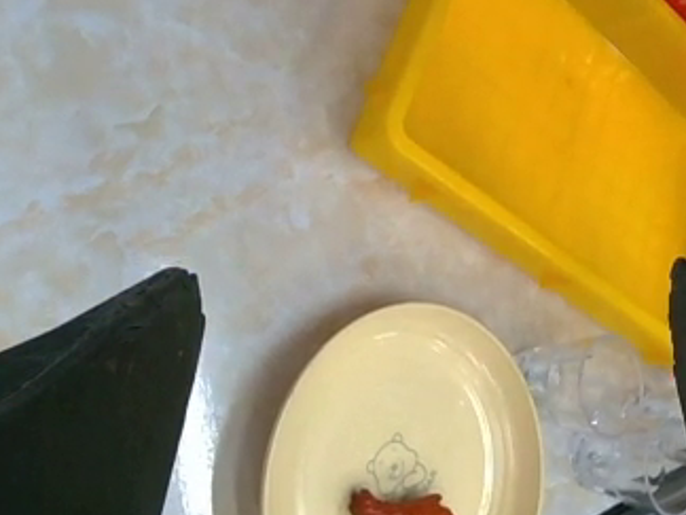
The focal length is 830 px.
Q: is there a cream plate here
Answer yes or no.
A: yes
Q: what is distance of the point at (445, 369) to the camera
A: 51.7 centimeters
